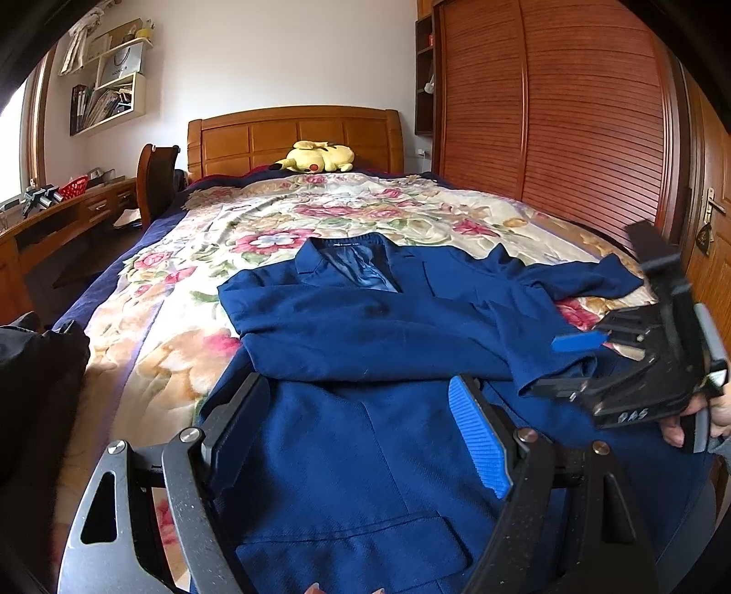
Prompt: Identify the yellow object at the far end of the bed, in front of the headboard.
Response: A plush toy.

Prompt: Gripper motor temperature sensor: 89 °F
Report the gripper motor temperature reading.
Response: The gripper motor temperature is 89 °F.

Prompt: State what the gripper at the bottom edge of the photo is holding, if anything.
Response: The gripper at the bottom edge is not holding anything.

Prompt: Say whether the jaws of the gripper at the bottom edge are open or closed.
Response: They are open.

Prompt: Give an estimate of the distance between the yellow plush toy at pixel (x=318, y=156) and the dark blue jacket at pixel (x=366, y=439). Use centimeters.
Response: 156.5

